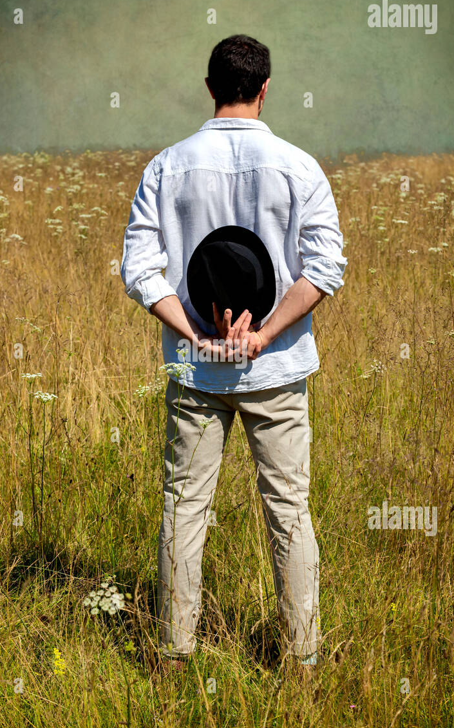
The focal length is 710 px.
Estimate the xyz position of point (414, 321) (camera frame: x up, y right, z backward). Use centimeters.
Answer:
(26, 117, -444)

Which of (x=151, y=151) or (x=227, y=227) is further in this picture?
(x=151, y=151)

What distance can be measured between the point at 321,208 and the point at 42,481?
147cm

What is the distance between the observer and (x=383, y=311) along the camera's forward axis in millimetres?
4803

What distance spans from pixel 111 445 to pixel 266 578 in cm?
122

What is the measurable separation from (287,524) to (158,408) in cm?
148

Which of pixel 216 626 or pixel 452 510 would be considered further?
pixel 452 510

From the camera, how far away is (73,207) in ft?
23.2

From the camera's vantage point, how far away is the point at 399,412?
12.2 feet

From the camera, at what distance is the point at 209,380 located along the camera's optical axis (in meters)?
2.16

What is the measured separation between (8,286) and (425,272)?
325 cm

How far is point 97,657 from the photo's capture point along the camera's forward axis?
7.18 feet

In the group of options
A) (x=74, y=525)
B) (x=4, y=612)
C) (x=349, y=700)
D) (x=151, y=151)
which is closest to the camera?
(x=349, y=700)

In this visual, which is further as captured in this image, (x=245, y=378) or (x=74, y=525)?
(x=74, y=525)

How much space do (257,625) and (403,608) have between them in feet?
1.61

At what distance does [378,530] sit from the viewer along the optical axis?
280 centimetres

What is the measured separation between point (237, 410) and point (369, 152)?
11978 millimetres

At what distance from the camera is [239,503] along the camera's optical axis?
3007mm

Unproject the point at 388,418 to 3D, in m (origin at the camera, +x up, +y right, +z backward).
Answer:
(-0.28, 0.82, -3.62)

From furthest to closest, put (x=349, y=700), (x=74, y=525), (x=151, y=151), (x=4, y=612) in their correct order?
1. (x=151, y=151)
2. (x=74, y=525)
3. (x=4, y=612)
4. (x=349, y=700)

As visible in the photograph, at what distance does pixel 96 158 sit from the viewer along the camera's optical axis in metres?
12.0

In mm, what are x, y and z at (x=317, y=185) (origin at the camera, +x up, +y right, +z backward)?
(523, 266, -2094)

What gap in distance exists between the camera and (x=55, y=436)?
3470mm
